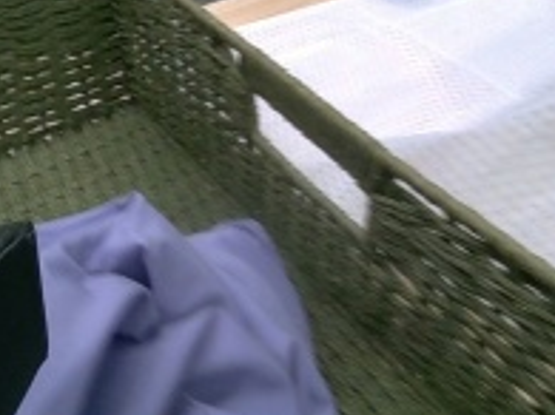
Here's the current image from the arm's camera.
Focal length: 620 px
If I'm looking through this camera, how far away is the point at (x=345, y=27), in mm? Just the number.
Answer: 514
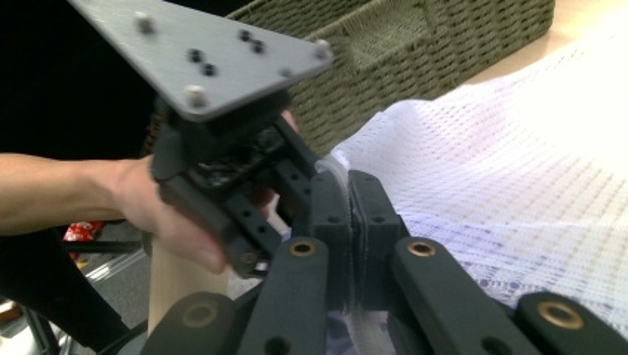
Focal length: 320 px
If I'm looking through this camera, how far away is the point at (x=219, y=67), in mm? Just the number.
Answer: 112
